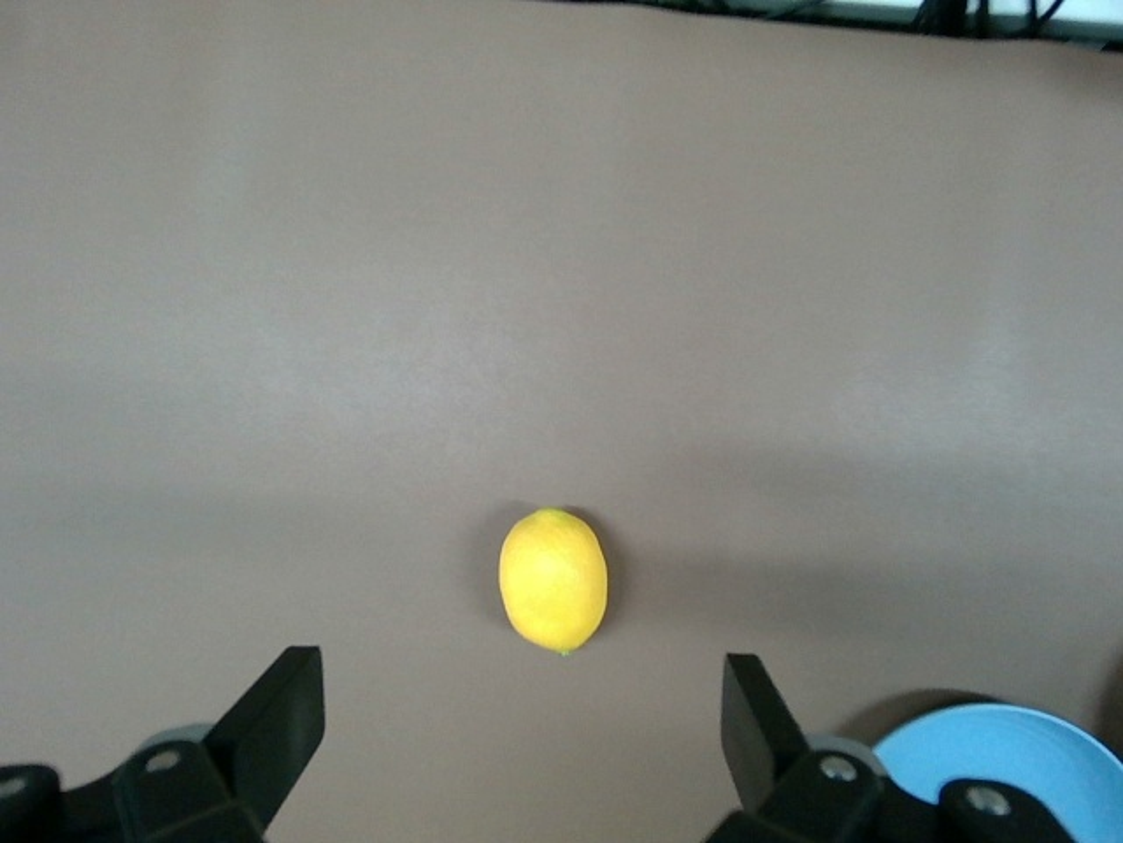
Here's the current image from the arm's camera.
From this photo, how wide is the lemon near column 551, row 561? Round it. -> 6 centimeters
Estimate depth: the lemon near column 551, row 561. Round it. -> Approximately 37 centimeters.
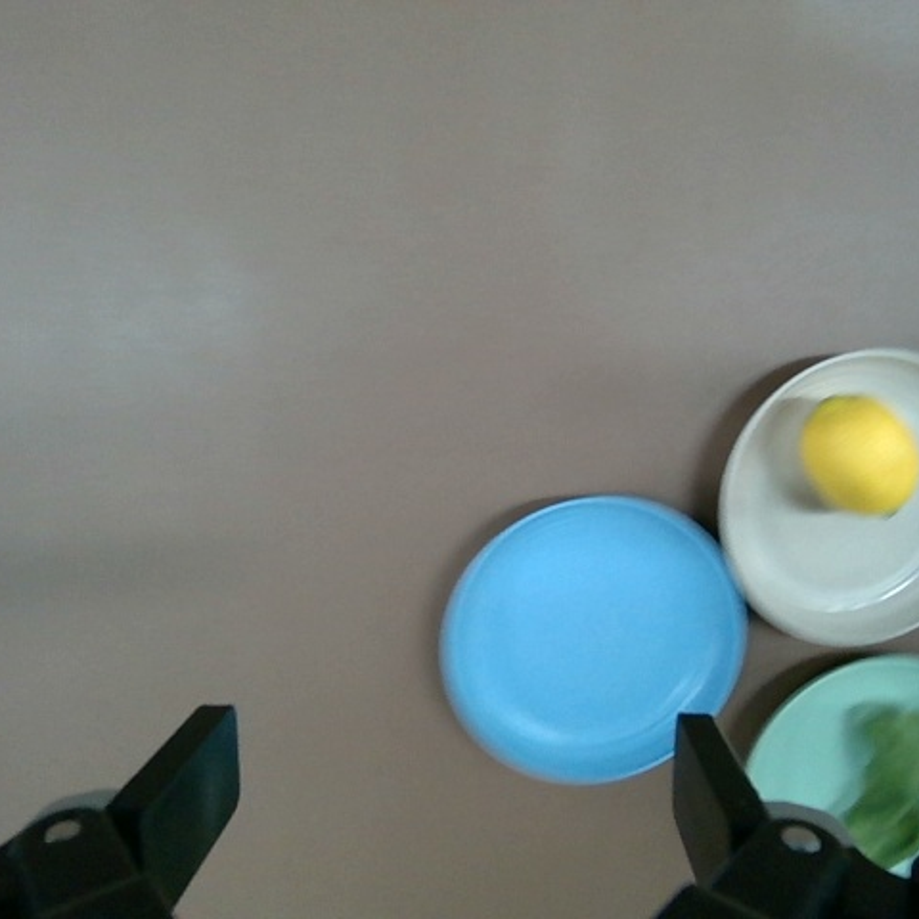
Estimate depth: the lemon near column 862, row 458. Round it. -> Approximately 42 centimeters.
